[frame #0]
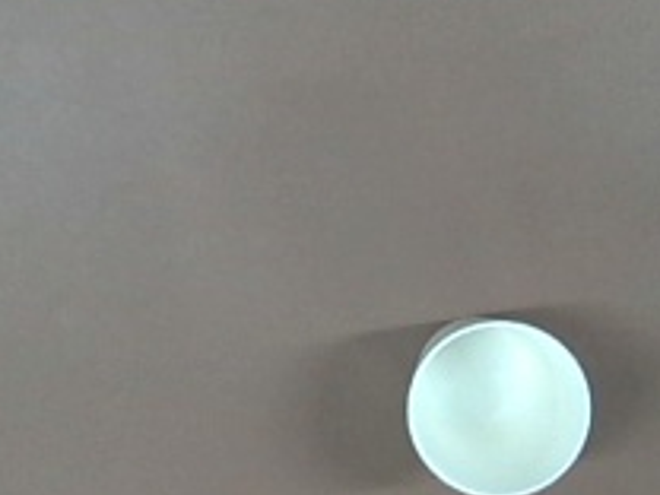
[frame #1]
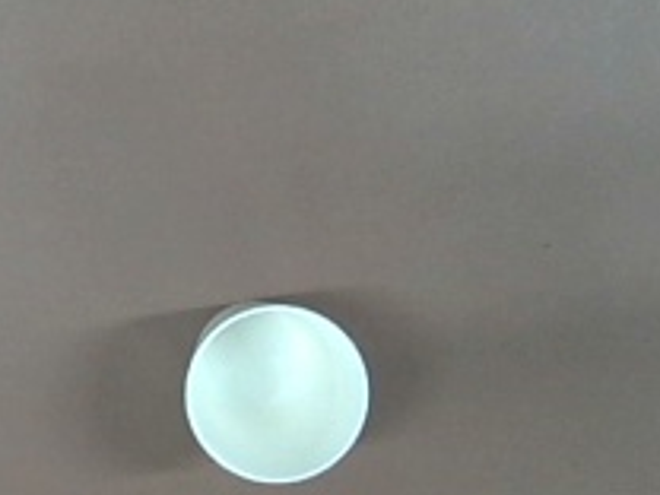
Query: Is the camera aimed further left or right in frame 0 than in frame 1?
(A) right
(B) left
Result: B
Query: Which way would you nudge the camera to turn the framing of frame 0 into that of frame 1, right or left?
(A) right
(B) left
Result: A
